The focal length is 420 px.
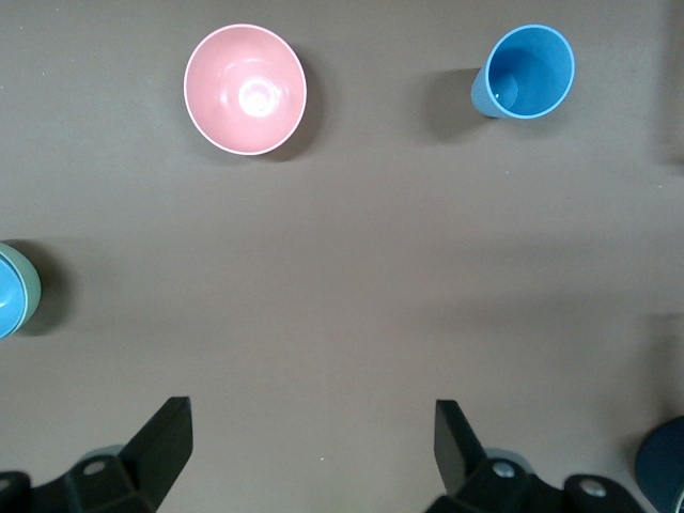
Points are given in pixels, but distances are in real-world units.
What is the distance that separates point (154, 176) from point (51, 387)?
35.5cm

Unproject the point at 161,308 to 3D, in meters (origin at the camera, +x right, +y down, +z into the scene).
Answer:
(-0.252, 0.069, 0.568)

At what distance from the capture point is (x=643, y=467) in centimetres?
55.5

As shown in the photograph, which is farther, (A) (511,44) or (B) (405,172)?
(B) (405,172)

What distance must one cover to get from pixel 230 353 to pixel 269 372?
0.201 ft

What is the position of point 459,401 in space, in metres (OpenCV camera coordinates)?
(0.160, 0.200, 0.576)

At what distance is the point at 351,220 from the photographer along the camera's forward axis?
1.744 ft

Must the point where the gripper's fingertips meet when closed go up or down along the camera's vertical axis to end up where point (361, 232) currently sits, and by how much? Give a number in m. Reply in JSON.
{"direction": "up", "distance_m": 0.093}

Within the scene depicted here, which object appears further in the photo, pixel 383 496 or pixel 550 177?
pixel 383 496

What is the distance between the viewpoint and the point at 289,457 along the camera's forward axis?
1.992 ft

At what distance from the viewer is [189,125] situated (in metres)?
0.52

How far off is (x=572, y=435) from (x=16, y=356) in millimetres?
804

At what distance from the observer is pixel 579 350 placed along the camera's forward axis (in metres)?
0.55

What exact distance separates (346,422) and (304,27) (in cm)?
52.3

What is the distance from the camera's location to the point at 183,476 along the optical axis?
24.50 inches

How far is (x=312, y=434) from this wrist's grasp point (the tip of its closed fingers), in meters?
0.48

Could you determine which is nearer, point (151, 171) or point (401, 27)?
point (401, 27)

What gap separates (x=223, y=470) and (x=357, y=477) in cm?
20.1

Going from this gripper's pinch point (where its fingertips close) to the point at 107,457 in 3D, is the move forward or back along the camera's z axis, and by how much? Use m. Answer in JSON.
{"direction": "back", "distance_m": 0.054}

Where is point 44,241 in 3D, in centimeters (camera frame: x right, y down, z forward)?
(-40.8, -2.3, 55.6)

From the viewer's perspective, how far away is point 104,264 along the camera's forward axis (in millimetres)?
559

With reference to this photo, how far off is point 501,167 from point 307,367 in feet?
1.20

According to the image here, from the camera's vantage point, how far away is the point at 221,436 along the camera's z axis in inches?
23.81

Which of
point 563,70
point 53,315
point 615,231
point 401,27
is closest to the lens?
point 563,70

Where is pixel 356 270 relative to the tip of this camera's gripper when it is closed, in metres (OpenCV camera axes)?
(0.026, -0.043, 0.381)

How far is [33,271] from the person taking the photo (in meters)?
0.54

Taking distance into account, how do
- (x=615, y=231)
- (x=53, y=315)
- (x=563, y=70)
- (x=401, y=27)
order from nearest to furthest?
(x=563, y=70), (x=401, y=27), (x=615, y=231), (x=53, y=315)
